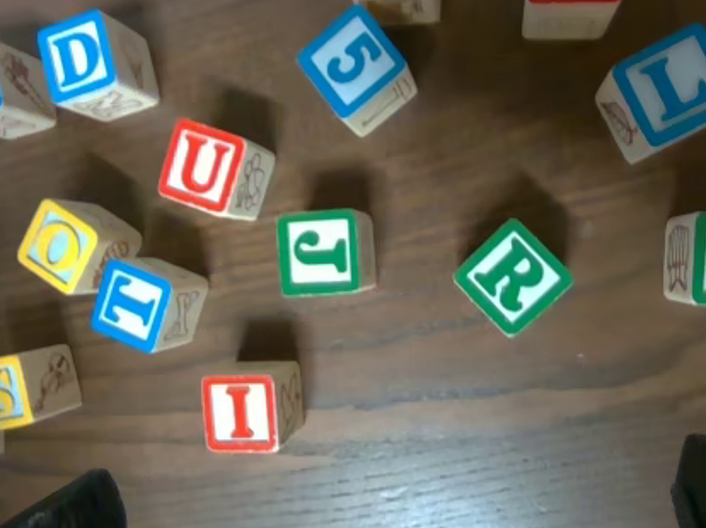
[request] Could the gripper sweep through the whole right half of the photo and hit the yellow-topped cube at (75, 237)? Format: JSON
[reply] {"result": "no"}
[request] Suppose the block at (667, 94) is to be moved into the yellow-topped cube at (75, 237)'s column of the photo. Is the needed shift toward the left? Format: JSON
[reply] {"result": "yes"}
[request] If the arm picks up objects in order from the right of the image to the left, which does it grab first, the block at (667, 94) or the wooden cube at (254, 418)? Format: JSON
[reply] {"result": "the block"}
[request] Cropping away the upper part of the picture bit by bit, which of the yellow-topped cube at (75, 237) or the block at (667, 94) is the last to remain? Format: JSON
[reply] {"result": "the yellow-topped cube"}
